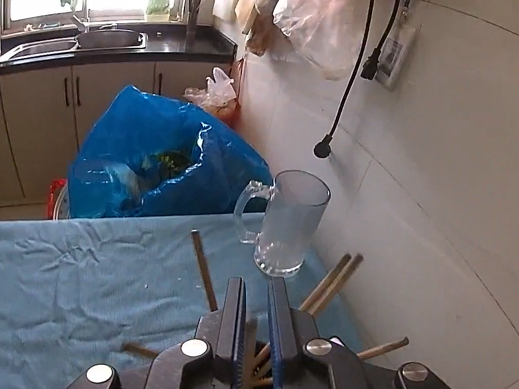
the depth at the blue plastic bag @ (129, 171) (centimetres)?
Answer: 69.4 centimetres.
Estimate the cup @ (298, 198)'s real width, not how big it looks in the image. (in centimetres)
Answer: Roughly 11.9 centimetres.
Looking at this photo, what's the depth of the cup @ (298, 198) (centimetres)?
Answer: Maybe 40.9 centimetres.
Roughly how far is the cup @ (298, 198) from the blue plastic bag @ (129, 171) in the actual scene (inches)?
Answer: Roughly 18.3 inches.
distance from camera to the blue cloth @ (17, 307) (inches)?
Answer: Depth: 12.6 inches.
